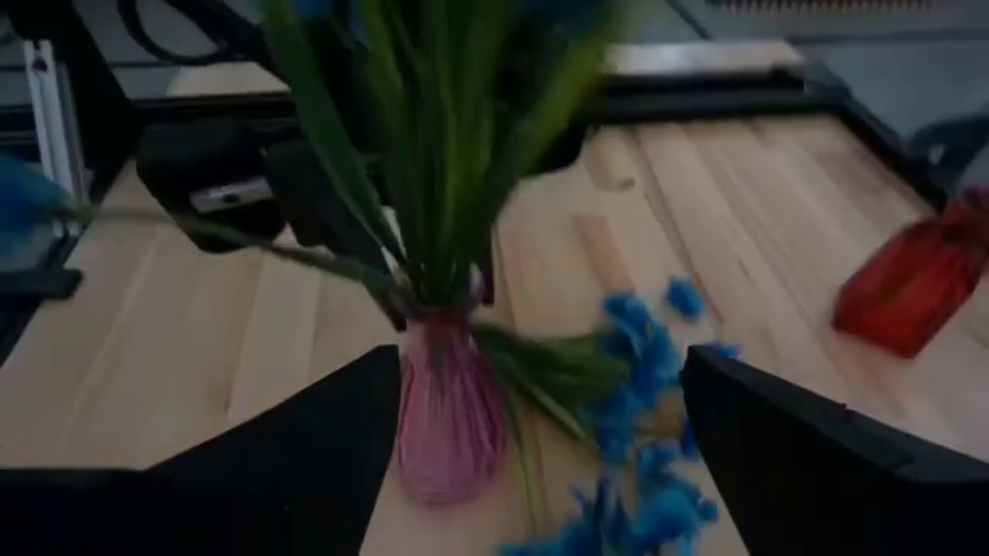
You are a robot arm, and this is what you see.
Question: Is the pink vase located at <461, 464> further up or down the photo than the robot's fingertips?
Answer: Down

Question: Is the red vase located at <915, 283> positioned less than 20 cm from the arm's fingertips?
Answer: No

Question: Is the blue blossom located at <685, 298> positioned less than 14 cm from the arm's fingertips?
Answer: No

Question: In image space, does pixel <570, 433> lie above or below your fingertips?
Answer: Below

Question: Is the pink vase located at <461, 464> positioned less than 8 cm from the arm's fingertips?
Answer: No

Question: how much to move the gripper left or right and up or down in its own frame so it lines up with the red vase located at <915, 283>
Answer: 24.7 cm right; 5.4 cm down

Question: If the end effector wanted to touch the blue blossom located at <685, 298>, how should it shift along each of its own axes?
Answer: 11.9 cm right; 7.9 cm down; 22.8 cm forward

